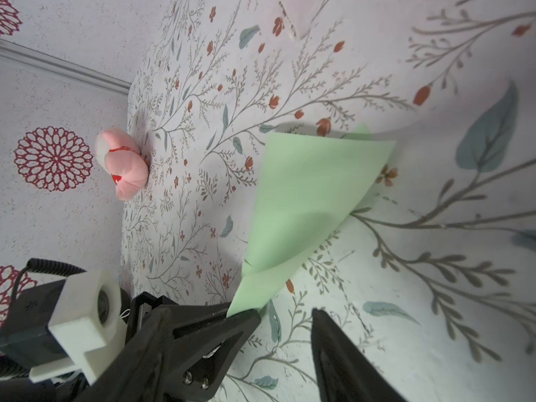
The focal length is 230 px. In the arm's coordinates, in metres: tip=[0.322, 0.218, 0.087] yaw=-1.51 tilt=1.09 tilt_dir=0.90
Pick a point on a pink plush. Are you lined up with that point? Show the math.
Pink plush: pixel (121, 159)
Where the gripper would land, going straight down: (338, 295)
Gap right in the image ≈ -0.367 m
Gap up in the image ≈ 0.159 m
Image right, in the arm's axes = (cos(yaw), sin(yaw)) = (cos(-1.51), sin(-1.51)) = (0.061, -0.998)
Image up, in the arm's axes = (-sin(yaw), cos(yaw)) = (0.998, 0.061)
Move = gap right × image right + gap up × image up = -0.367 × (0.061, -0.998) + 0.159 × (0.998, 0.061) = (0.136, 0.376) m
New position = tip + move = (0.322, 0.218) + (0.136, 0.376) = (0.458, 0.594) m
Length of the move = √(0.136² + 0.376²) = 0.400 m
Lined up (within 0.02 m)? 0.400 ≥ 0.02, so no
